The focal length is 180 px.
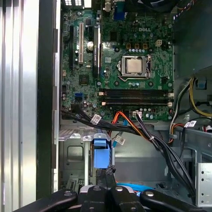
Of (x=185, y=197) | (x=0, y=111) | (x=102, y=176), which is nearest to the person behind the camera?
(x=102, y=176)

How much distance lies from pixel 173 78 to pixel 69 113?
9.55 inches

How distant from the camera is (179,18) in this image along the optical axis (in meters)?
0.39

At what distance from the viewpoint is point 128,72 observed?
38.3 centimetres

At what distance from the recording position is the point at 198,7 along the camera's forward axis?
321 millimetres

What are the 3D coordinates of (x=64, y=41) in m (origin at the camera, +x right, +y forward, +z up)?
(-0.090, 0.373, 0.139)

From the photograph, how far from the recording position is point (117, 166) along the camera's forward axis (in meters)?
0.40

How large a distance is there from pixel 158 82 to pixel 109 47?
132 millimetres

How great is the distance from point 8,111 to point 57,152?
0.23 metres

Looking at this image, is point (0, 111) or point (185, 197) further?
point (0, 111)

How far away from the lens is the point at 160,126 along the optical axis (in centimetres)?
39.7

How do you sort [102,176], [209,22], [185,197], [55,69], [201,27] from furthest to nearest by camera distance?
[185,197], [201,27], [209,22], [55,69], [102,176]

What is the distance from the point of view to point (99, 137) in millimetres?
239

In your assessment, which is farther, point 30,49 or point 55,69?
point 30,49

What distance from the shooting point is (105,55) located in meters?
0.39

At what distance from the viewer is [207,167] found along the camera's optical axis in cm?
24.5

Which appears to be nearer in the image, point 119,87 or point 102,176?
point 102,176

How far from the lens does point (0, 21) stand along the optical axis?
38.1cm

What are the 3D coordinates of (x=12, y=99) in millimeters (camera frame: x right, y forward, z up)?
(-212, 380, 14)

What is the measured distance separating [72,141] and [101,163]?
0.16 metres

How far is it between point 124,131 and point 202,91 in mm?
218

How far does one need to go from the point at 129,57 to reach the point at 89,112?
5.87 inches

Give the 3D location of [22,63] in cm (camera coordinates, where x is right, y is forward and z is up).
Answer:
(-18.9, 38.3, 9.6)
